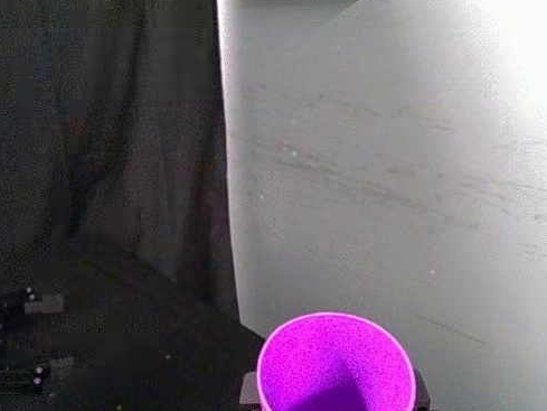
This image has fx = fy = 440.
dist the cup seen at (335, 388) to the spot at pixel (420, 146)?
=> ~59.1 centimeters.
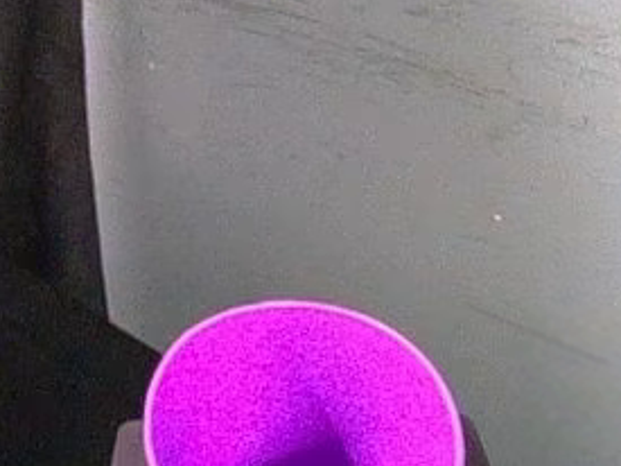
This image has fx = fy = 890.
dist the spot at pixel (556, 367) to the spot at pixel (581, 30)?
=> ~28.3 centimeters.
